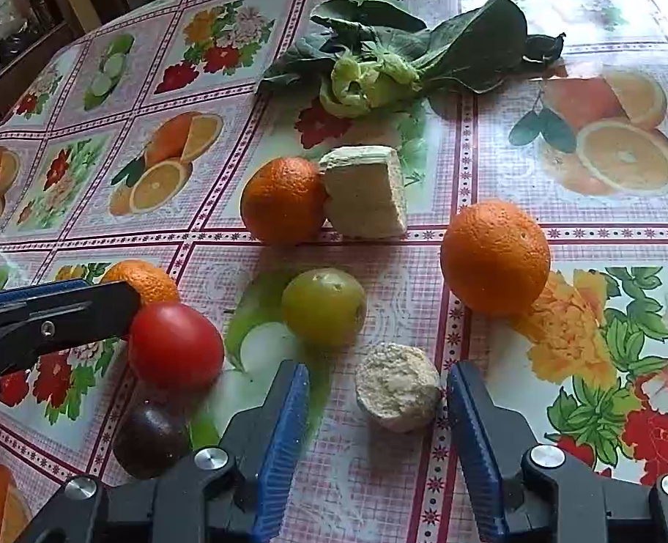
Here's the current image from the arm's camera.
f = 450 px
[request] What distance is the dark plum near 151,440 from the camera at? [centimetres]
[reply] 12.4
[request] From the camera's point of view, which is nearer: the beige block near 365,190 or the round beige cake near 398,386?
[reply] round beige cake
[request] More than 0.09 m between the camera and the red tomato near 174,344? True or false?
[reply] true
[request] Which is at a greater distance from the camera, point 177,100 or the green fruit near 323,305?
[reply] point 177,100
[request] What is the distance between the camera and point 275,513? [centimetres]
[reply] 7.8
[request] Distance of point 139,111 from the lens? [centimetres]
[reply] 31.1
